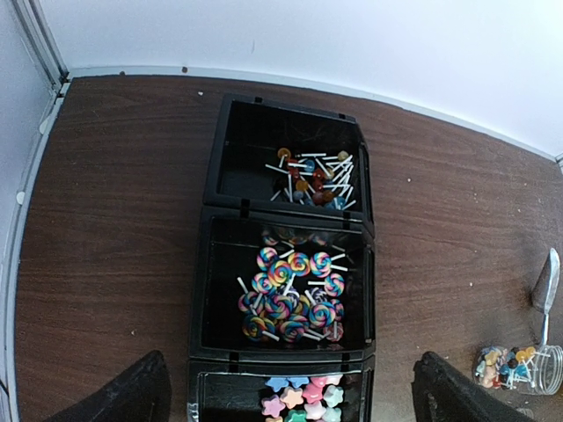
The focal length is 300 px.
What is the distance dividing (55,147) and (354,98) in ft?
1.398

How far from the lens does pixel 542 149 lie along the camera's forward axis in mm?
559

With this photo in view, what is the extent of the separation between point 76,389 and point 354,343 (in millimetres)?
298

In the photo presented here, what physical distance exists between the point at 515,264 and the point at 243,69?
548mm

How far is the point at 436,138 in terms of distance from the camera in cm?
44.1

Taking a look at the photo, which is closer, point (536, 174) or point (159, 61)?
point (159, 61)

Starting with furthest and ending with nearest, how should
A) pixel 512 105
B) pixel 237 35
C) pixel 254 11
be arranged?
pixel 512 105 > pixel 237 35 > pixel 254 11

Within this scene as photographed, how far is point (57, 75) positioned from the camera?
1.042ft

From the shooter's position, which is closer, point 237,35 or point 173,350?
point 173,350

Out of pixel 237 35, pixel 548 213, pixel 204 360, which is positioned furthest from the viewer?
pixel 548 213

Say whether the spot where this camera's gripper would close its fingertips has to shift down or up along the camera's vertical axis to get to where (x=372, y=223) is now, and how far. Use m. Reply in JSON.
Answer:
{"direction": "up", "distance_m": 0.049}

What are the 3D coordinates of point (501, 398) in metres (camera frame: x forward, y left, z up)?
(0.324, -0.335, -0.282)

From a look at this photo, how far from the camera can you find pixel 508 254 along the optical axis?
1.341 feet

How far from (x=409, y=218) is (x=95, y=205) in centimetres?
38.8

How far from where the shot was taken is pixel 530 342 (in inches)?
14.57

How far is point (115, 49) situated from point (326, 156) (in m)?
0.336

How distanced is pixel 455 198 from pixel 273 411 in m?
0.386

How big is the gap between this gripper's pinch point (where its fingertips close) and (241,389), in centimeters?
20.8

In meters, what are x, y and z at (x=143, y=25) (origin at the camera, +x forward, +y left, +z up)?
(0.298, 0.190, 0.253)

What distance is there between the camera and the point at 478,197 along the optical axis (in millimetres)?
426

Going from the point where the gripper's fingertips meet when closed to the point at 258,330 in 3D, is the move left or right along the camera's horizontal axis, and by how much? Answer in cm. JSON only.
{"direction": "left", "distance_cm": 3.0}

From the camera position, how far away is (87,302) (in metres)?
0.249

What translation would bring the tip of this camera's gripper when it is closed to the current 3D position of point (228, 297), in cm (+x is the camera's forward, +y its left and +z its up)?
(19.2, 6.2, -2.5)

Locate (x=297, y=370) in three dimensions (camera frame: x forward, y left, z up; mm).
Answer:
(208, -7, -116)

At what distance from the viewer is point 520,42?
300 millimetres

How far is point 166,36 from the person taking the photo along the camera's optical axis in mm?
321
